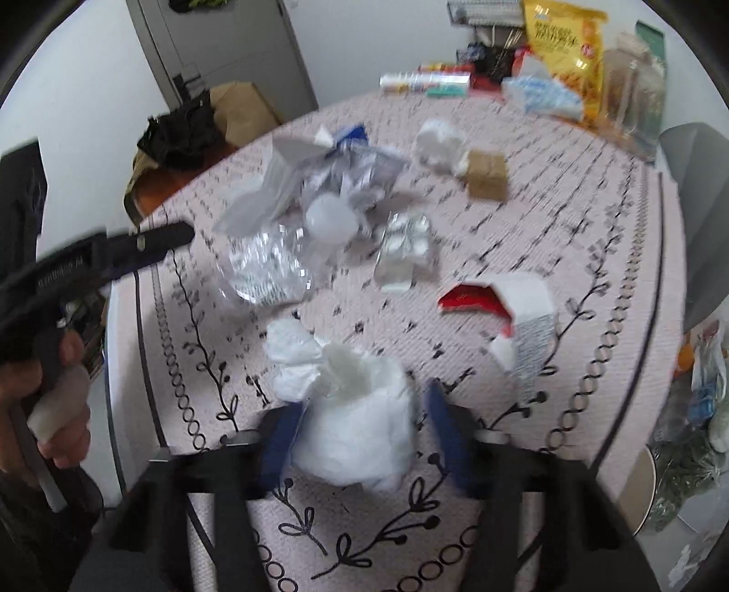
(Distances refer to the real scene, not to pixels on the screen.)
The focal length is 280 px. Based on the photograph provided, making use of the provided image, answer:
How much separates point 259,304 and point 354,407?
11.1cm

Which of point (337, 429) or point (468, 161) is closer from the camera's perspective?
point (337, 429)

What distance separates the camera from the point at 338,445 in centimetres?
10.1

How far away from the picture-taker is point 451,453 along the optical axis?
76mm

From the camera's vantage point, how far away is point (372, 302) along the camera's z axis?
16.5 cm

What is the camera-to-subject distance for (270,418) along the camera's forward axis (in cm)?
9.0

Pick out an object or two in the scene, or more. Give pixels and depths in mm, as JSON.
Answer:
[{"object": "blister pack", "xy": [406, 251], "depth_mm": 144}, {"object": "wrapper", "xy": [497, 310], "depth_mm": 139}, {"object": "white crumpled wad", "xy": [356, 433], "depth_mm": 103}]

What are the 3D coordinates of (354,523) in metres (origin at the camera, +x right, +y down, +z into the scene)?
(-0.004, 0.094, 0.098)

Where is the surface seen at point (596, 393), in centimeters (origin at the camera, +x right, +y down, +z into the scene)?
(12.0, 4.2, 10.3)

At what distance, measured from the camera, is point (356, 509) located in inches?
4.03

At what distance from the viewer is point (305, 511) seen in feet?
0.343

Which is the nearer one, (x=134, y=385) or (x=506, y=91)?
(x=134, y=385)

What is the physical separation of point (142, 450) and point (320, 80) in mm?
1926

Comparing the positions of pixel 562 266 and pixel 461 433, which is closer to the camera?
pixel 461 433

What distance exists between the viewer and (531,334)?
0.109 metres

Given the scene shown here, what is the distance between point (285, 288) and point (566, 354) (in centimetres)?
16.8

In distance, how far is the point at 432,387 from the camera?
0.114 meters

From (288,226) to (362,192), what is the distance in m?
0.059
